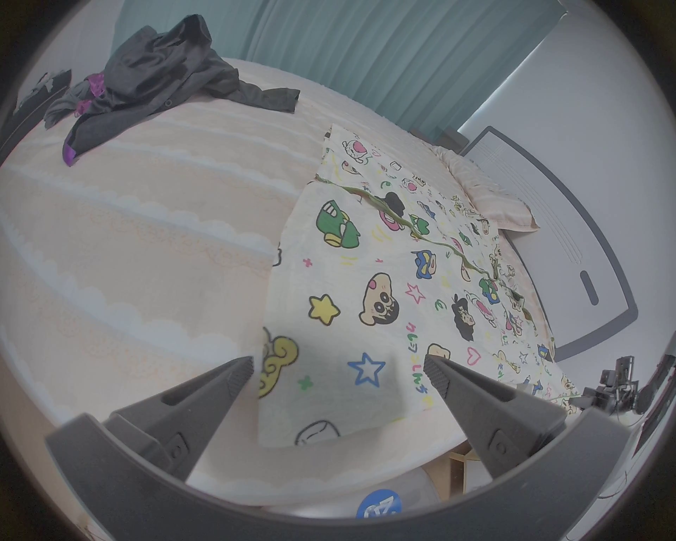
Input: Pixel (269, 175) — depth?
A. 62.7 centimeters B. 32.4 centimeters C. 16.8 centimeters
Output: C
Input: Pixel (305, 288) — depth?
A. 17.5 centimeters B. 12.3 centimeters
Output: B
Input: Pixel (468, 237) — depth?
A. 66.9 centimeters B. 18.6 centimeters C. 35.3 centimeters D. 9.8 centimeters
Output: C
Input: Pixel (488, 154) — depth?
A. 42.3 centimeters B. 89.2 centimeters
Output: B
